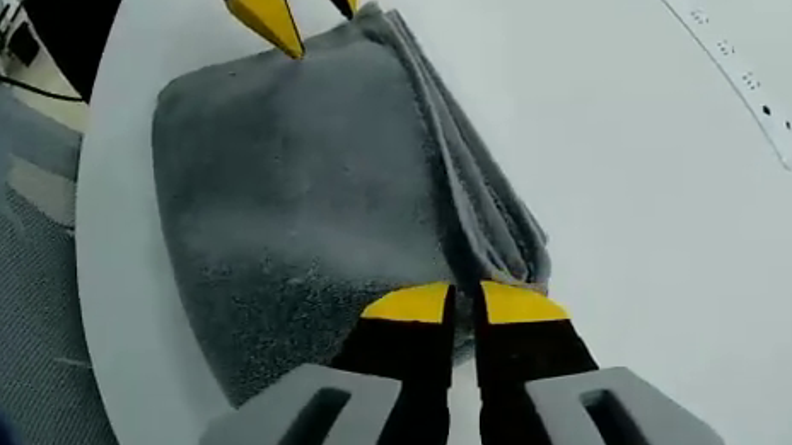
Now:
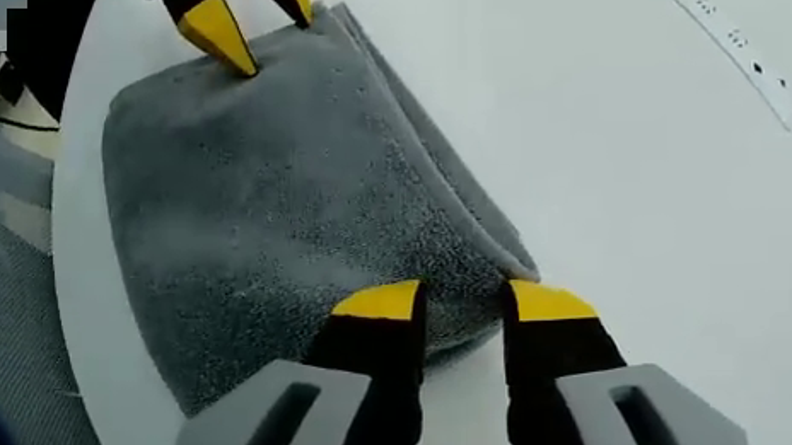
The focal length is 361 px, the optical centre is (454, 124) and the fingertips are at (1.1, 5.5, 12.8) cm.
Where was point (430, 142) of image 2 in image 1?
[471, 148]
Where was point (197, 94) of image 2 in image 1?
[250, 90]
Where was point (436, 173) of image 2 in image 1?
[473, 178]
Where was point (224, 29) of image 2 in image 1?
[275, 10]
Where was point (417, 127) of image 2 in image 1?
[460, 133]
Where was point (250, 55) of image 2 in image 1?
[299, 38]
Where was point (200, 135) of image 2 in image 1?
[255, 125]
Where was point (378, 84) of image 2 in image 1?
[424, 88]
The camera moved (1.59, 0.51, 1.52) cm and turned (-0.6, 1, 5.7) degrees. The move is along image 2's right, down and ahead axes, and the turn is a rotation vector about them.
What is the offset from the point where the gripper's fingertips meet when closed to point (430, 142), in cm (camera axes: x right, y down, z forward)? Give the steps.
Same point in image 1: (471, 148)
Lens distortion: small
Corrected for the turn = (471, 148) rotated by (0.6, -1, -5.7) degrees = (467, 143)
Parallax in x = 467 − 430 = 37 px
Pixels from centre = 467 − 454 = 13 px
Depth = (focal length × move right − pixels from centre × move ahead) ÷ parallax = (361 × 1.59 − 13 × 1.52) ÷ 37 = (573.99 − 19.76) ÷ 37 = 554.23 ÷ 37 = 15.0 cm
Right of the camera = (x − centre x) × depth ÷ focal length = (430 − 454) × 15.0 ÷ 361 = -1.0 cm
Down from the camera = (y − centre y) × depth ÷ focal length = (142 − 124) × 15.0 ÷ 361 = 0.7 cm
From the fingertips = (right, down, depth) − fingertips = (-1.0, 0.7, 15.0) − (1.1, 5.5, 12.8) = (-2.1, -4.8, 2.2) cm
Would closing now pinch that exact spot? no
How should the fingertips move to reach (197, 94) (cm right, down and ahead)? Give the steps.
Same point in image 1: (250, 90)
Lens distortion: too large to triangulate
Estimated depth ≈ 15.3 cm
Right of the camera ≈ -13.4 cm
Down from the camera ≈ -1.6 cm
From the fingertips = (right, down, depth) − fingertips = (-13.4, -1.6, 15.3) − (1.1, 5.5, 12.8) = (-14.5, -7.1, 2.5) cm
Would closing now pinch that exact spot? no
